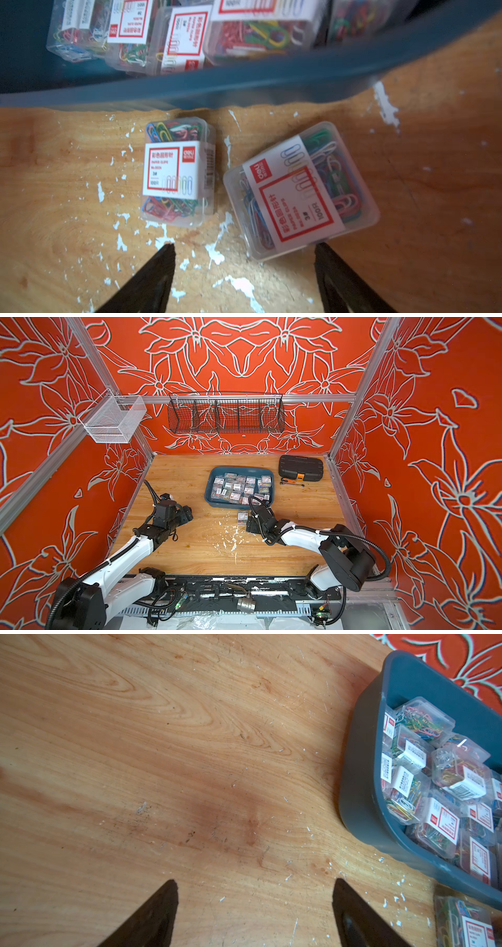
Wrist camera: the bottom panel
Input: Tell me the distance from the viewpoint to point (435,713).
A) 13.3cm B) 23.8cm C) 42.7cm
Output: B
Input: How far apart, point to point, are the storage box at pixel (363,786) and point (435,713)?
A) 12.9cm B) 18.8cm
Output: B
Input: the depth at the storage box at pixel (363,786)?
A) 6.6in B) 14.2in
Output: A
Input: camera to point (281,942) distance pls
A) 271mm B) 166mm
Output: B
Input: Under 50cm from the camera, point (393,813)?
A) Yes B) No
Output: A
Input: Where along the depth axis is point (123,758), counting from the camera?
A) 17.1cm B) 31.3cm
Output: A
